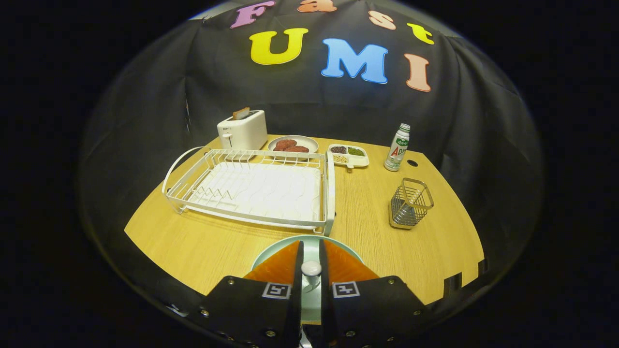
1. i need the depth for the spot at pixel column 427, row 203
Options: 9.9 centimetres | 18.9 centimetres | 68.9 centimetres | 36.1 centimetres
36.1 centimetres
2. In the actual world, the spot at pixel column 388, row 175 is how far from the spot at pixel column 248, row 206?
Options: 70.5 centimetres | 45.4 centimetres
45.4 centimetres
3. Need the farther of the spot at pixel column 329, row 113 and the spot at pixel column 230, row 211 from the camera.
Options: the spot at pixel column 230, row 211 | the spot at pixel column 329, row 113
the spot at pixel column 329, row 113
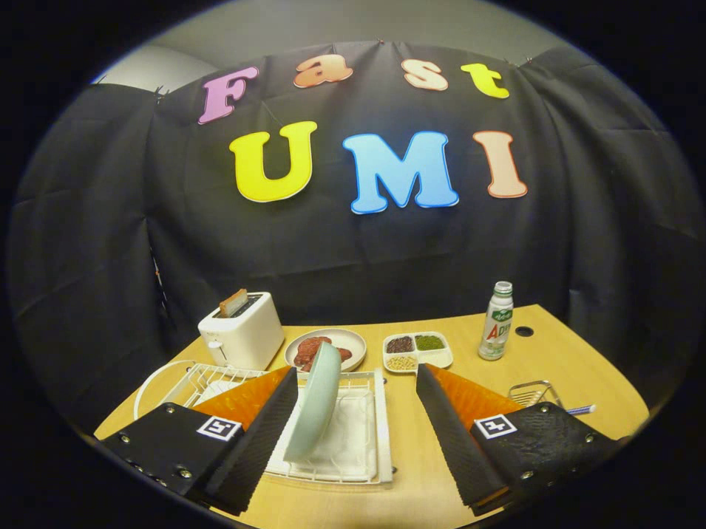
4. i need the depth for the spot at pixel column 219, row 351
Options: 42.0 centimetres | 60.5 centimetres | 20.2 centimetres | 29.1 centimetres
42.0 centimetres
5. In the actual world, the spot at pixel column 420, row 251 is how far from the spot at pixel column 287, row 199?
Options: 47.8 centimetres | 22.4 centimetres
47.8 centimetres
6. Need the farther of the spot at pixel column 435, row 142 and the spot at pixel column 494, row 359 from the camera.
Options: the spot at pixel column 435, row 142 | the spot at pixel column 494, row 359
the spot at pixel column 435, row 142
